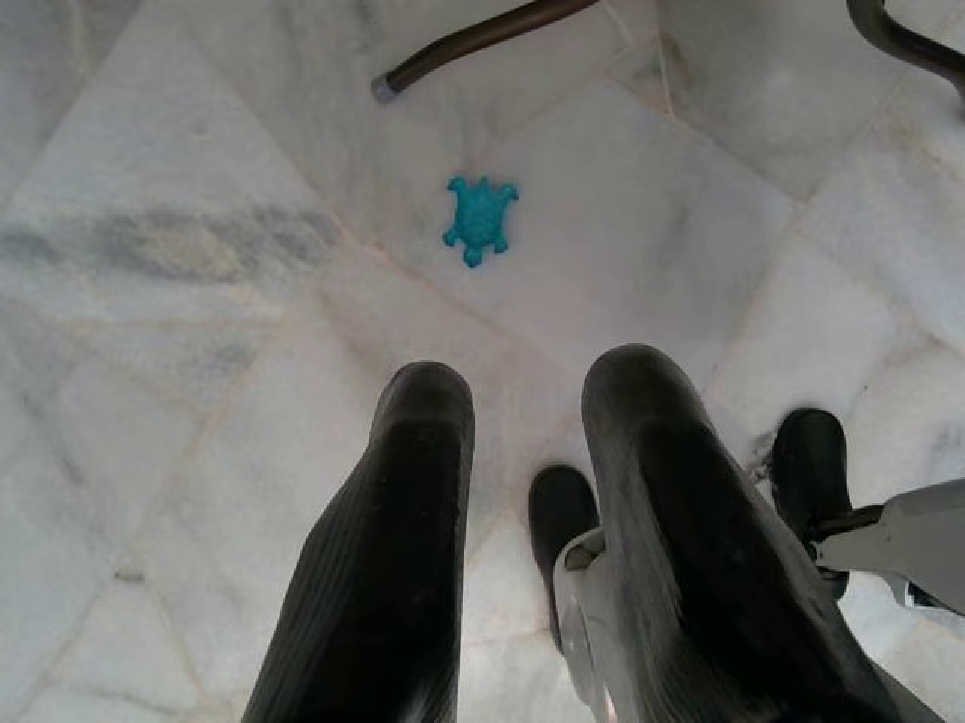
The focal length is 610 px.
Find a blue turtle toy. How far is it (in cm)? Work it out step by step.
Pixel: (478, 217)
Opposite edges: (476, 264), (484, 177)
Size in the image = sqrt((484 - 476)**2 + (264 - 177)**2) = 87 px
Physical size ~ 8.9 cm
Depth = focal length * physical size / size in the image = 610 * 8.9 / 87 = 62.4 cm
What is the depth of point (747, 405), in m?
0.63
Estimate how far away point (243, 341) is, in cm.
64.3
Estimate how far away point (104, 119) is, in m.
0.66
